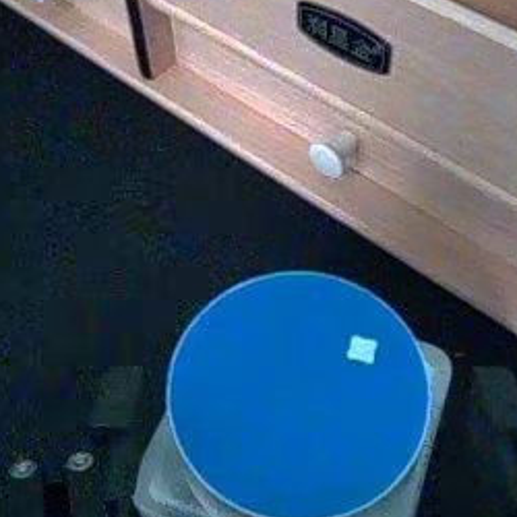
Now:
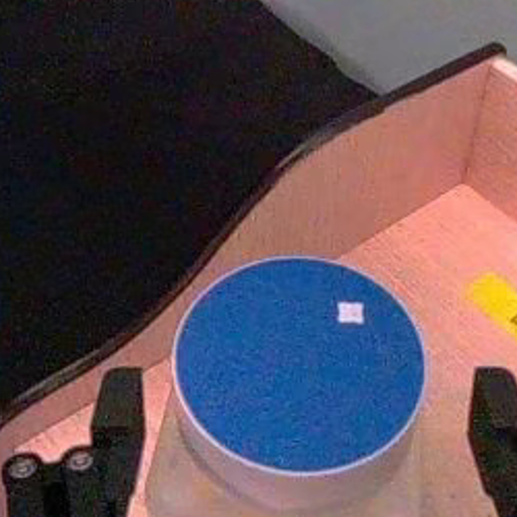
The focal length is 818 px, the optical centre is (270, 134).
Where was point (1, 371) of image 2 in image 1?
out of view
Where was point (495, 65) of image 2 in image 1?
out of view
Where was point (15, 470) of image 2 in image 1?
on the gripper
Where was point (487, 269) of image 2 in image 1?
out of view
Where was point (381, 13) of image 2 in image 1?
out of view
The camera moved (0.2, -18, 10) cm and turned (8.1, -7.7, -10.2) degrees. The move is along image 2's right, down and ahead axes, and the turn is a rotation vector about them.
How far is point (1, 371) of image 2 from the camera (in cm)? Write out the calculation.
Same point in image 1: out of view, so can't triangulate
Estimated depth: about 32.5 cm
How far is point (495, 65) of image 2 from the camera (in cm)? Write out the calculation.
Same point in image 1: out of view, so can't triangulate
Estimated depth: about 25.7 cm
